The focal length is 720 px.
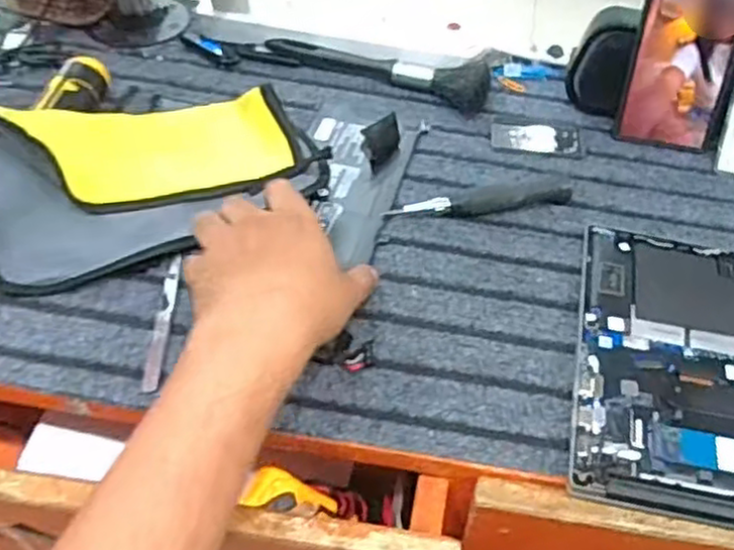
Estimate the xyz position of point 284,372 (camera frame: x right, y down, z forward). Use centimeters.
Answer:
(-3.8, 4.6, 35.4)

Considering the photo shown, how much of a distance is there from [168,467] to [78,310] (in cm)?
20.6

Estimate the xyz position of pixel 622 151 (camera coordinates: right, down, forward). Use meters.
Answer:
(0.222, -0.107, 0.600)

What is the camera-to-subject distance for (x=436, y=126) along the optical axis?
0.612 meters

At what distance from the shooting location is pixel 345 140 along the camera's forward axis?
0.595 m

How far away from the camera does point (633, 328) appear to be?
1.505ft

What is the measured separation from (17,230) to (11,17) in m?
0.317

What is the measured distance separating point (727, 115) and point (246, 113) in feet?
1.317

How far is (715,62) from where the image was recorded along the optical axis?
0.555 meters

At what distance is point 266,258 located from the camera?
1.303 feet

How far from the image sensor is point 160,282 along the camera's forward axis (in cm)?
50.0

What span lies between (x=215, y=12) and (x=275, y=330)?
0.419 metres

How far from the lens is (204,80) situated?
0.662m

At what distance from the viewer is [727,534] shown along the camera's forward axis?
38.4cm

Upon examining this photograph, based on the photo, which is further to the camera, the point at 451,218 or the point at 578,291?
the point at 451,218

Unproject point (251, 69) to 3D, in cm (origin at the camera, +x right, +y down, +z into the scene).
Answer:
(-10.2, -18.8, 67.0)

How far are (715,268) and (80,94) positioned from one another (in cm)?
49.9

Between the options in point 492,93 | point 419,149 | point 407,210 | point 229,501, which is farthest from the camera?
point 492,93

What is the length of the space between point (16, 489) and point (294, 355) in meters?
0.172

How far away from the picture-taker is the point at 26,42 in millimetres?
677

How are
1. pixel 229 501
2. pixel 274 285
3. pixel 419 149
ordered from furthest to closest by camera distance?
1. pixel 419 149
2. pixel 274 285
3. pixel 229 501

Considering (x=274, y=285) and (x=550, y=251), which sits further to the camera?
(x=550, y=251)
